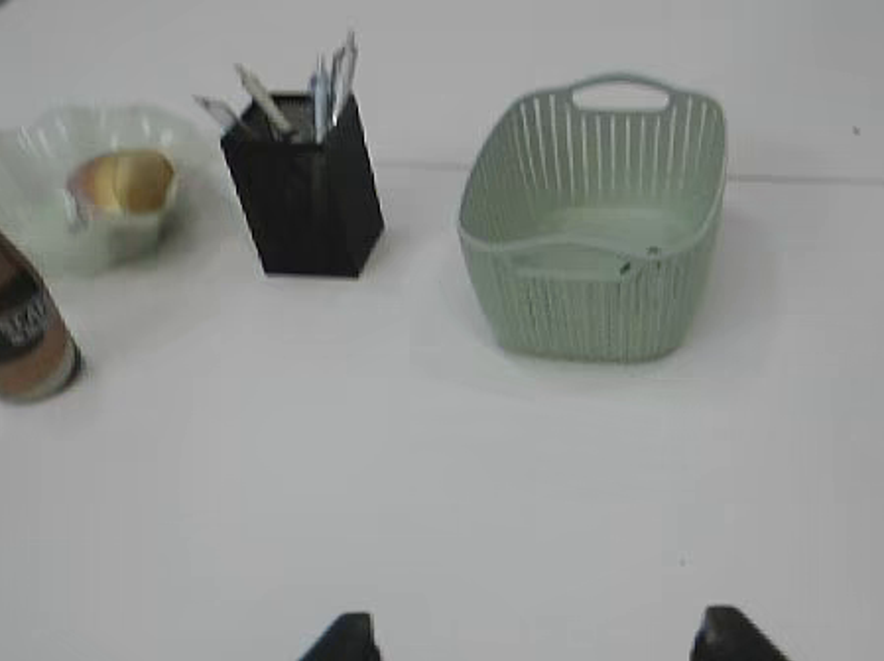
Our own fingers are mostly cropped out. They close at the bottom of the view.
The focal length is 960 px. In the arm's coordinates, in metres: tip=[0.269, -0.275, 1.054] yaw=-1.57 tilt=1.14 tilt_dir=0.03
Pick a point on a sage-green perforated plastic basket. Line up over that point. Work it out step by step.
Sage-green perforated plastic basket: at (595, 276)
Going straight down, the gripper lands: below the image
Offset right in the image ≈ 0.030 m
Offset up in the image ≈ 0.360 m
Image right, in the arm's axes = (cos(yaw), sin(yaw)) = (cos(-1.57), sin(-1.57)) = (0.001, -1.000)
Image up, in the arm's axes = (-sin(yaw), cos(yaw)) = (1.000, 0.001)
Move = offset right · image right + offset up · image up = 0.030 · (0.001, -1.000) + 0.360 · (1.000, 0.001) = (0.360, -0.030) m
Goal = tip + move = (0.269, -0.275) + (0.360, -0.030) = (0.629, -0.305) m
Length of the move = √(0.360² + (-0.030)²) = 0.361 m
Lined up before the move (within 0.02 m)? 0.361 ≥ 0.02, so no
